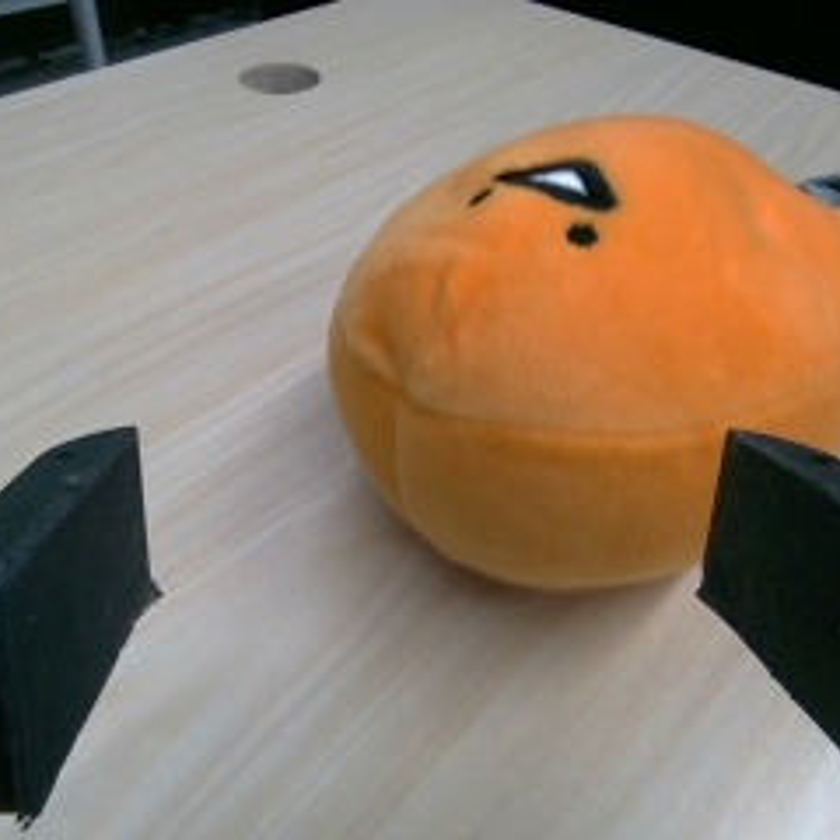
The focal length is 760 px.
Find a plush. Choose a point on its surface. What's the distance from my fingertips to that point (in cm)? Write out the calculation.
Where the fingertips would meet: at (425, 471), depth ~ 11.4 cm
Plush: at (600, 330), depth ~ 15.2 cm
Forward = object depth - fingertip depth = 15.2 - 11.4 = 3.8 cm
Right of the fingertips ~ 3.8 cm
Down from the fingertips ~ -2.5 cm
Straight-line distance = sqrt(forward**2 + right**2 + down**2) = sqrt(3.8**2 + 3.8**2 + (-2.5)**2) = 5.9 cm
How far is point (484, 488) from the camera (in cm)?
16.2
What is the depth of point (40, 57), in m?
2.088
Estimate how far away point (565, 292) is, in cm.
15.4
